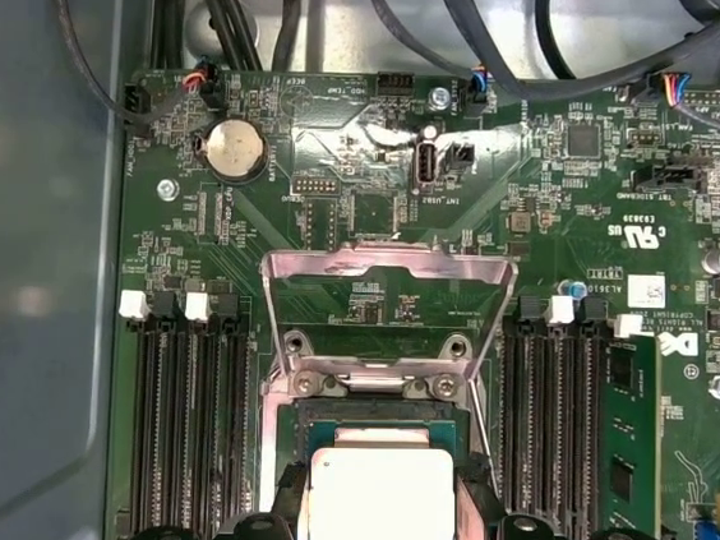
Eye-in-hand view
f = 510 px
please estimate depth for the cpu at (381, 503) Its depth is about 15 centimetres.
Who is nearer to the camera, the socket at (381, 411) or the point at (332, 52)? The socket at (381, 411), by the look of it.
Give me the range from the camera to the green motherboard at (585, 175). Approximately 18 centimetres.
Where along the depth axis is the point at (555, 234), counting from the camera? Close to 18 centimetres.
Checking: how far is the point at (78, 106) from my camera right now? About 15 centimetres from the camera.
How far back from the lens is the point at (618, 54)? It's about 20 centimetres away.
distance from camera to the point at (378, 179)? Close to 18 centimetres.
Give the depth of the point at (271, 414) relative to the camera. It's about 17 centimetres away.
